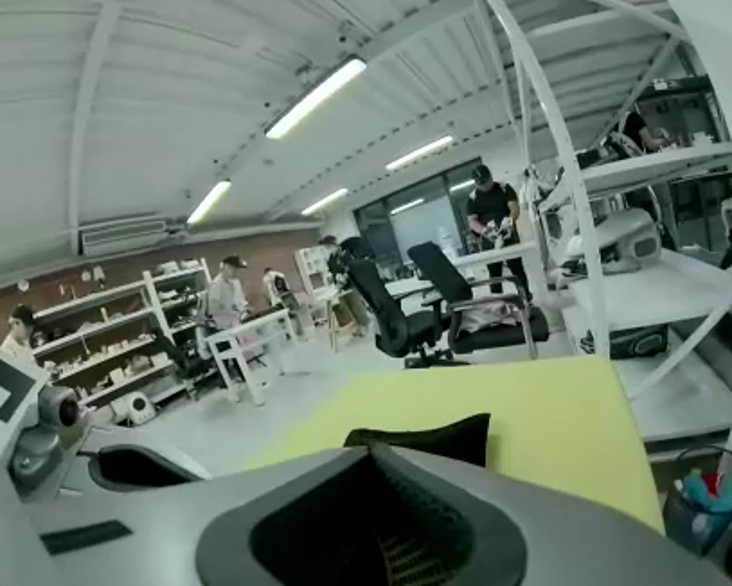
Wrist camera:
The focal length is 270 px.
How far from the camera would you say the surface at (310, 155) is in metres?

I'd estimate 4.01m.

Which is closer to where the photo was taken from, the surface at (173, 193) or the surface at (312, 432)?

The surface at (312, 432), I think.

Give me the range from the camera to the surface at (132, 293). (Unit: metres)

Maybe 3.57m.

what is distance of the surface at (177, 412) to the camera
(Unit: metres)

3.02m.

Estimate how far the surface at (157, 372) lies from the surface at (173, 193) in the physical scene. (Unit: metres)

The distance is about 2.76m.

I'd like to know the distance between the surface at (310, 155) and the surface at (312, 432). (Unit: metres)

Around 4.32m, point to point.

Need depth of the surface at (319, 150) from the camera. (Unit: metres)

3.92m.

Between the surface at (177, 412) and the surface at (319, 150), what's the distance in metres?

Somewhere around 4.26m.

